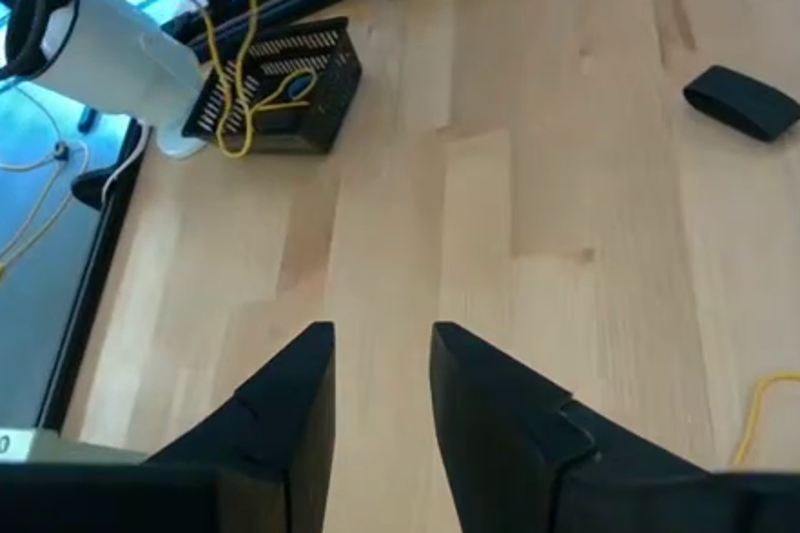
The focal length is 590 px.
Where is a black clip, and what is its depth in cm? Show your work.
Pixel: (744, 102)
Edges: (696, 79), (790, 126)
Size in pixels = √((790 - 696)² + (126 - 79)²) = 105 px
Real size ≈ 5.2 cm
Distance = focal length × real size / size in pixels = 590 × 5.2 / 105 = 29.2 cm
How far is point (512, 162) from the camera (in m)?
0.39
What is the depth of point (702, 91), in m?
0.32
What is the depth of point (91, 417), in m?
0.54
